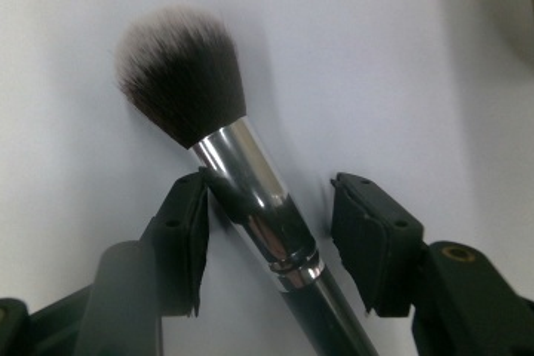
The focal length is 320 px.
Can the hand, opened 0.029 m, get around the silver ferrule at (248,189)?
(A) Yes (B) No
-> A
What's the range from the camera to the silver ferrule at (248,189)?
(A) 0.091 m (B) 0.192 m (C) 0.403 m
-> A
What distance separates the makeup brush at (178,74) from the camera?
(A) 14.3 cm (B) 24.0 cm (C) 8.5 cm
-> C
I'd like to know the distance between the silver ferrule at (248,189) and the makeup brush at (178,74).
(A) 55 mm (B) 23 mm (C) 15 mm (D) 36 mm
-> D
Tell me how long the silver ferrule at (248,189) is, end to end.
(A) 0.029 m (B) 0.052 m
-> B
